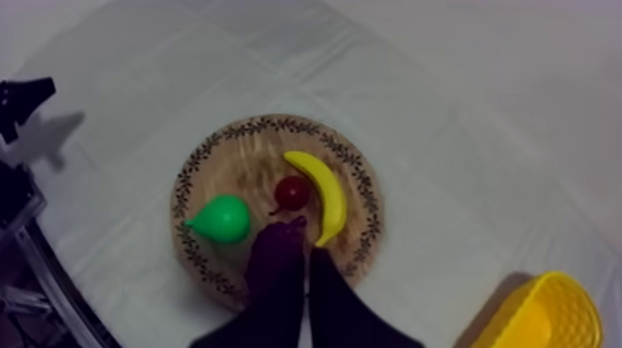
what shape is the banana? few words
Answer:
Long, curved crescent
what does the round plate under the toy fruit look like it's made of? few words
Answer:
Wood, by the look of it
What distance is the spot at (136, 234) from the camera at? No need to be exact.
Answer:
~49 cm
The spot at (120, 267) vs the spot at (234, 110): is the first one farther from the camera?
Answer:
no
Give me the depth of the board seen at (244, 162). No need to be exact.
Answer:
~51 cm
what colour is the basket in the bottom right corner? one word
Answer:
Yellow
